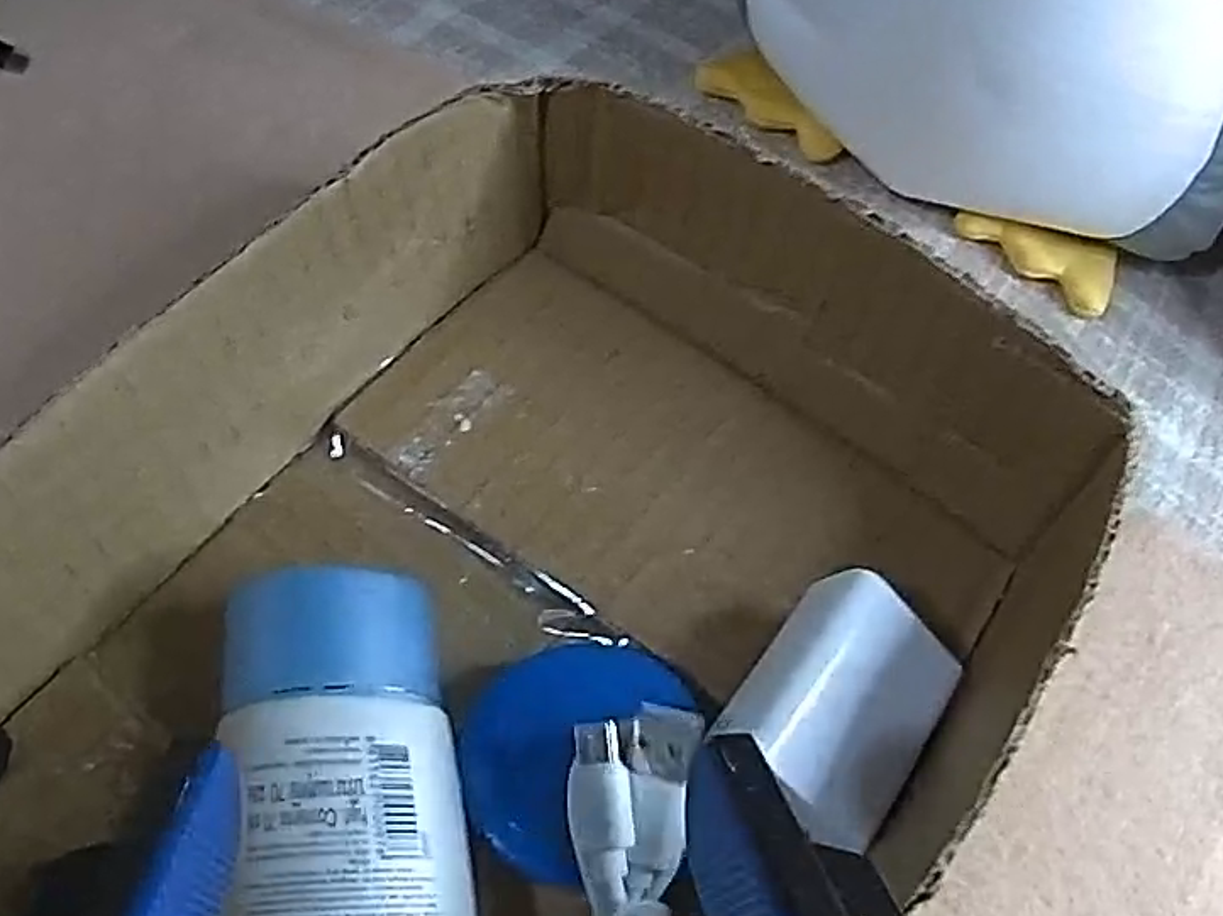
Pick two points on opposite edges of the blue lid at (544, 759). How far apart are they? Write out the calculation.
True span ~ 4.9 cm
Edge pixels: (486, 842), (625, 644)
Span in the image = sqrt((625 - 486)**2 + (842 - 644)**2) = 242 px
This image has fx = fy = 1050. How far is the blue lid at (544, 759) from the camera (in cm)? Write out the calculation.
Depth = focal length * true span / span in the image = 1050 * 4.9 / 242 = 21.3 cm
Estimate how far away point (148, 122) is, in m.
0.33
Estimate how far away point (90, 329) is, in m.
0.28
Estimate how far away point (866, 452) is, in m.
0.24
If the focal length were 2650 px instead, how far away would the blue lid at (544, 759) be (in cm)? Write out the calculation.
Depth = focal length * true span / span in the image = 2650 * 4.9 / 242 = 53.7 cm
